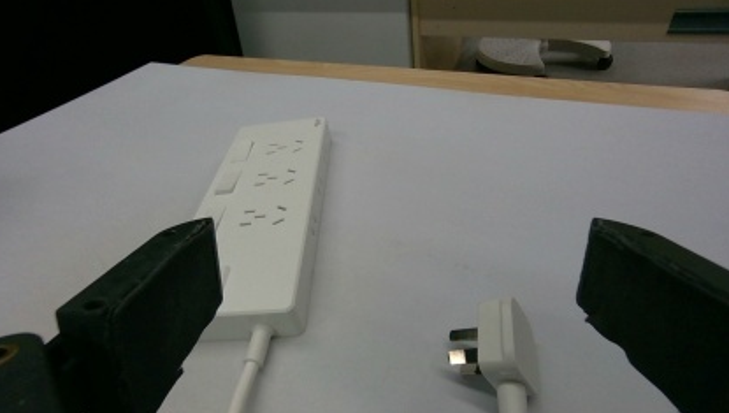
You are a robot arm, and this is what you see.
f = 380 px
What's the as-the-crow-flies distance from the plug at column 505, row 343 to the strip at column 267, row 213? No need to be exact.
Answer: 17 cm
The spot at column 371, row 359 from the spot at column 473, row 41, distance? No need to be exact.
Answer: 216 cm
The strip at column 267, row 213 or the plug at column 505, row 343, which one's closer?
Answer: the plug
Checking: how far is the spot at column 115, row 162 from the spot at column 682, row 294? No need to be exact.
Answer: 46 cm
